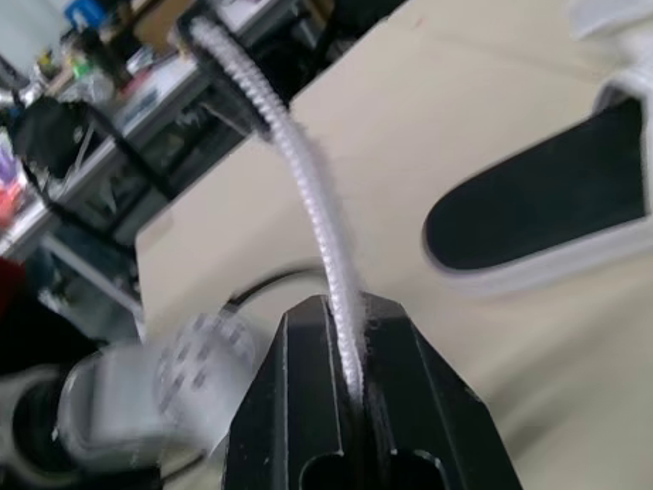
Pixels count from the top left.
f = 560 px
which of the point at [615, 17] and the point at [550, 434] does the camera see from farther away Answer: It's the point at [615, 17].
How far is the point at [7, 479] from where the picture was taken? Answer: Approximately 28.1 centimetres.
Tell me the distance from the viewpoint to the point at [74, 460]. Answer: Somewhere near 28.1 centimetres.
I'd like the distance from the camera to the point at [526, 325]. Answer: Roughly 26.8 centimetres from the viewpoint.
How far do you reckon the point at [526, 325] is from the point at [550, 434]? Answer: Around 5.6 centimetres.
Tell me the distance from the viewpoint to the point at [112, 443]. Answer: 25.0 centimetres from the camera.
